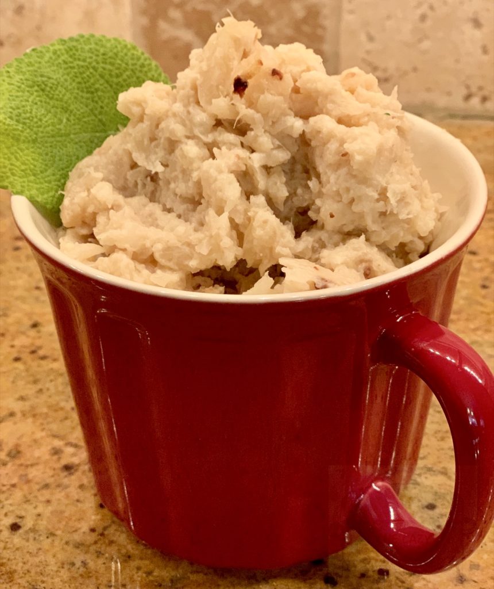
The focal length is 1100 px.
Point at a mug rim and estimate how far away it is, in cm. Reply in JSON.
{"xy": [352, 289], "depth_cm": 24.7}
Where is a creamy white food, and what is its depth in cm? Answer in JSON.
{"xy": [251, 176], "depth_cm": 27.8}
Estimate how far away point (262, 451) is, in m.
0.269
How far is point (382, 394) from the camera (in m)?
0.275
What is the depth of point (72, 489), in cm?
32.8
